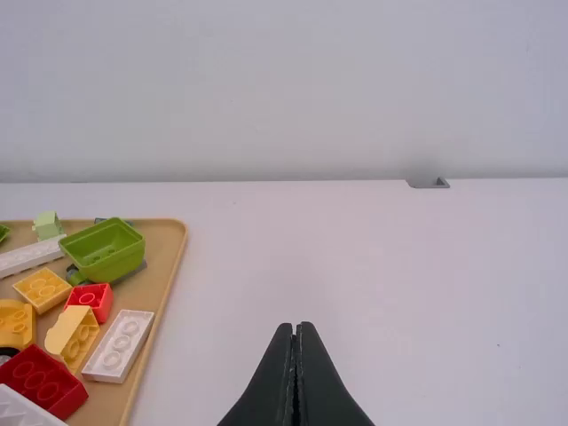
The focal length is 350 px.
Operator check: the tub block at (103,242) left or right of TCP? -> I'd say left.
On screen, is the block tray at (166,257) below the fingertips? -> No.
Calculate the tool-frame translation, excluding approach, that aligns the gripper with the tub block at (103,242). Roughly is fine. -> Go 21 centimeters left and 12 centimeters down.
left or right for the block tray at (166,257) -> Left, judging by the image.
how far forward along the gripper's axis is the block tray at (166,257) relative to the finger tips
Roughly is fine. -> 27 centimeters or so.
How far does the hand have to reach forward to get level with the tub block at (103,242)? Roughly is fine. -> That'd be 26 centimeters.
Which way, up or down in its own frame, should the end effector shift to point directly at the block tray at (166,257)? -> It's down.
